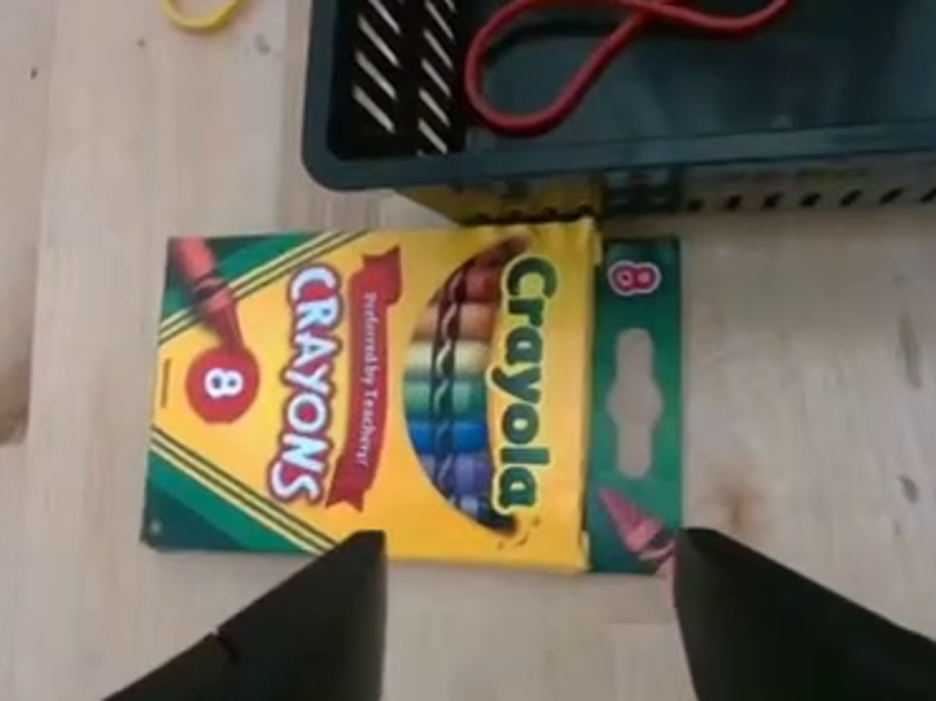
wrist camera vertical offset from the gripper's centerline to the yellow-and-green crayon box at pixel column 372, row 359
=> 0.8 centimetres up.
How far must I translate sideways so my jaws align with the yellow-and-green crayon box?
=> 2.7 centimetres left.
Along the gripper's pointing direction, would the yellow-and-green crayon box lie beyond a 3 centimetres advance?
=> Yes.
